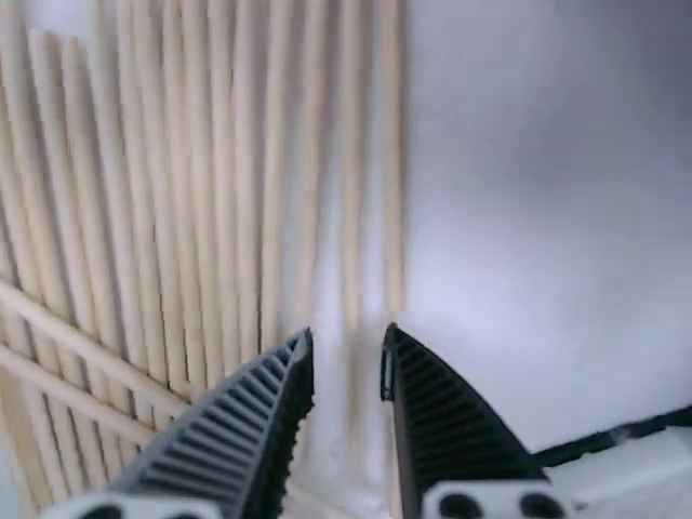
1. Work out how far pixel <464, 235> is from the camera's viewpoint. Roughly is fine.
6 inches
2. Tell me the distance between the chopsticks @ <217, 216> and pixel <622, 244>. Roughly is fine.
5 inches
3. Looking at this photo, what's the depth of pixel <543, 133>? Roughly is fine.
5 inches
4. camera to the chopsticks @ <217, 216> distance pls
Roughly is fine.
6 inches
5. Checking: how far is pixel <584, 258> from my camera right now? Roughly is fine.
6 inches
